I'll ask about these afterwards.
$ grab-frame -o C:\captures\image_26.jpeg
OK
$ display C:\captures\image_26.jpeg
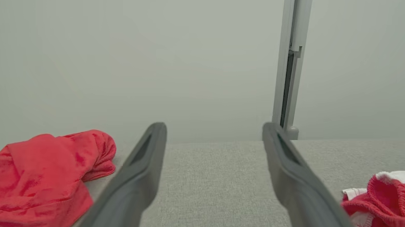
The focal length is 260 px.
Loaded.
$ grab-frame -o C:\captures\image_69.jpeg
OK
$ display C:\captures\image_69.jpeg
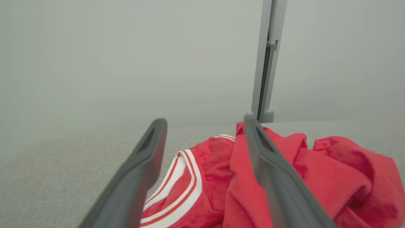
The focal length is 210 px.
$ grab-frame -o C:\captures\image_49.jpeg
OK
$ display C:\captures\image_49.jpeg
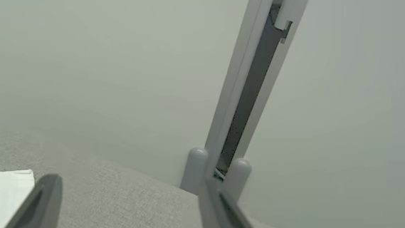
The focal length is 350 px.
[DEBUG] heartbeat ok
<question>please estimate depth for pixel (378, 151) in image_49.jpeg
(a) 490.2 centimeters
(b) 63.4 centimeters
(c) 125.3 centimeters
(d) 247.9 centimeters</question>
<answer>b</answer>
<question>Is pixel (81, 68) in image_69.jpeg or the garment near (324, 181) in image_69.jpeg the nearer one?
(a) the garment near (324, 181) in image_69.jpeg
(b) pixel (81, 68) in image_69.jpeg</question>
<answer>a</answer>
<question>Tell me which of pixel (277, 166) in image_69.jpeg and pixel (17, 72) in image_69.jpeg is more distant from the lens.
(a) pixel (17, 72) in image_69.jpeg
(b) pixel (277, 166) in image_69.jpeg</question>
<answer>a</answer>
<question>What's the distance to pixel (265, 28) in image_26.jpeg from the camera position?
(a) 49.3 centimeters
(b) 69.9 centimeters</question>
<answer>b</answer>
